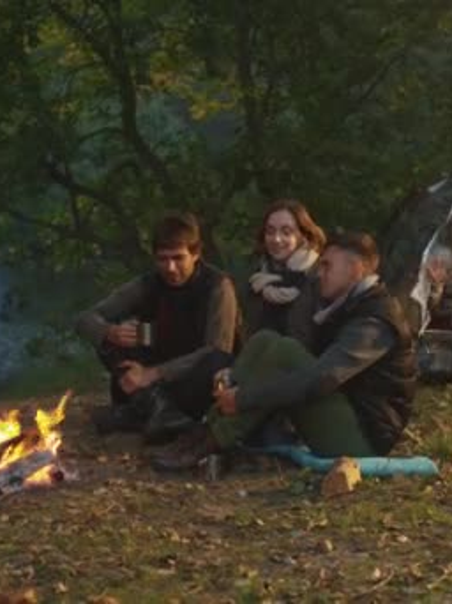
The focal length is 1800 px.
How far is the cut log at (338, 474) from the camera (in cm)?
861.7
